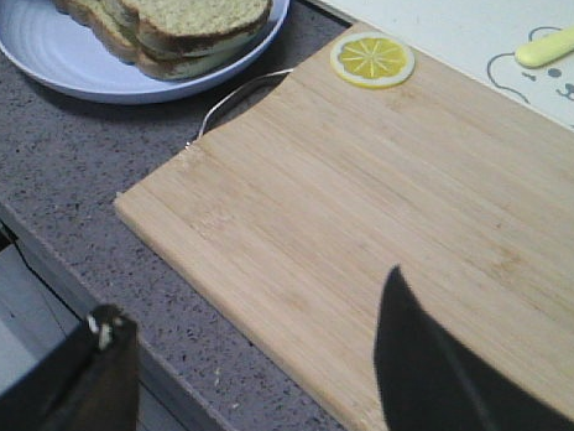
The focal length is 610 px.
> Find which of the yellow spoon located at x=544, y=50 and the wooden cutting board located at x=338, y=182 is closer to the robot's fingertips.
A: the yellow spoon
B: the wooden cutting board
B
